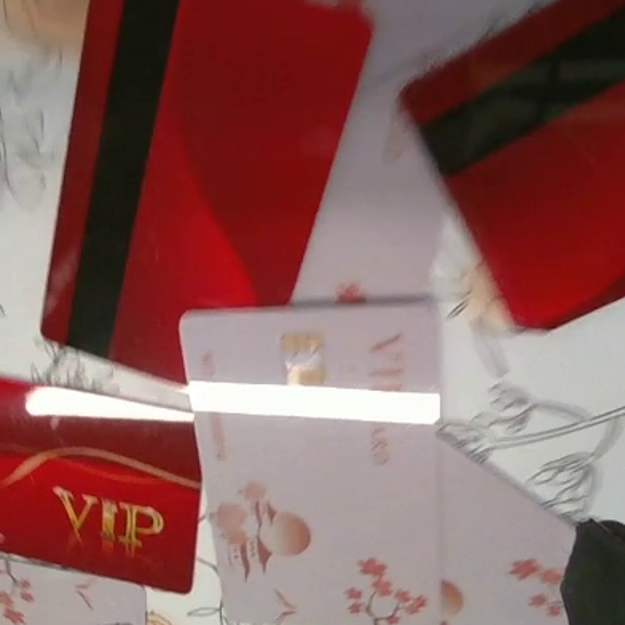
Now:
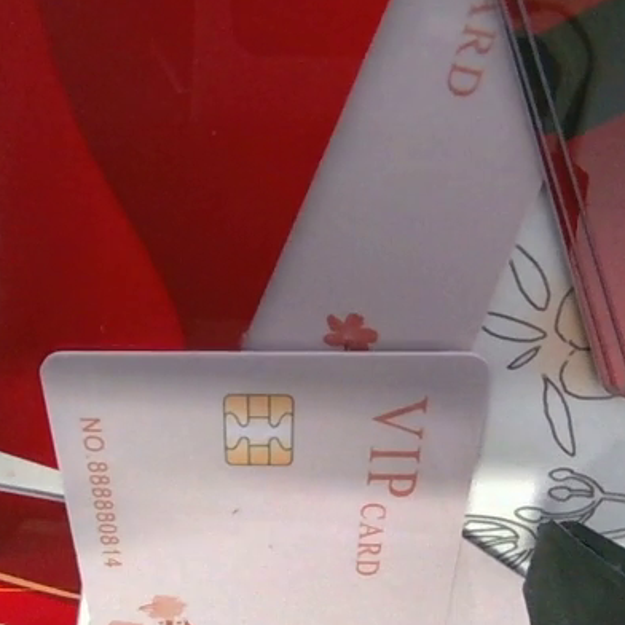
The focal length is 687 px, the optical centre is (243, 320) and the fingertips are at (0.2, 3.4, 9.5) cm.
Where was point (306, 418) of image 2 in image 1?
[330, 349]
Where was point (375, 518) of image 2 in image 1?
[380, 421]
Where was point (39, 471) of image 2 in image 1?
[175, 393]
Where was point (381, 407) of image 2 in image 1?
[374, 340]
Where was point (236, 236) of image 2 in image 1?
[282, 239]
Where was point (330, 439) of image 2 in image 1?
[346, 363]
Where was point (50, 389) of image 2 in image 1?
[183, 336]
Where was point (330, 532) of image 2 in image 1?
[353, 431]
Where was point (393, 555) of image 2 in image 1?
[395, 448]
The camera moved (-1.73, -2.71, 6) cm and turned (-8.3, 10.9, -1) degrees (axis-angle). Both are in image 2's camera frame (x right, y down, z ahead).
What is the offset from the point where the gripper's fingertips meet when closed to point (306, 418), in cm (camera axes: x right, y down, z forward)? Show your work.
Match in image 1: (330, 349)
Lens distortion: small
With the camera's turn undone = (330, 349) rotated by (8.3, -10.9, 1) degrees = (199, 249)
Disparity in y = 249 − 418 = -169 px
Pixels from centre = 249 − 320 = -71 px
Depth = (focal length × move down − pixels from centre × move ahead) ÷ disparity = (687 × (-2.71) − (-71) × 6) ÷ (-169) = (-1861.77 − (-426)) ÷ (-169) = -1435.77 ÷ (-169) = 8.5 cm
Right of the camera = (x − centre x) × depth ÷ focal length = (306 − 243) × 8.5 ÷ 687 = 0.8 cm
Down from the camera = (y − centre y) × depth ÷ focal length = (418 − 320) × 8.5 ÷ 687 = 1.2 cm
From the fingertips = (right, down, depth) − fingertips = (0.8, 1.2, 8.5) − (0.2, 3.4, 9.5) = (0.6, -2.2, -1.0) cm
Would closing now pinch that exact spot? no
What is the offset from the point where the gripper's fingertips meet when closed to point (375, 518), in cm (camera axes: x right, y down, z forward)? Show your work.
Match in image 1: (380, 421)
Lens distortion: small
With the camera's turn undone = (380, 421) rotated by (8.3, -10.9, 1) degrees = (246, 321)
Disparity in y = 321 − 518 = -197 px
Pixels from centre = 321 − 320 = 1 px
Depth = (focal length × move down − pixels from centre × move ahead) ÷ disparity = (687 × (-2.71) − 1 × 6) ÷ (-197) = (-1861.77 − 6) ÷ (-197) = -1867.77 ÷ (-197) = 9.5 cm
Right of the camera = (x − centre x) × depth ÷ focal length = (375 − 243) × 9.5 ÷ 687 = 1.8 cm
Down from the camera = (y − centre y) × depth ÷ focal length = (518 − 320) × 9.5 ÷ 687 = 2.7 cm
From the fingertips = (right, down, depth) − fingertips = (1.8, 2.7, 9.5) − (0.2, 3.4, 9.5) = (1.6, -0.7, 0.0) cm
Would closing now pinch that exact spot? yes
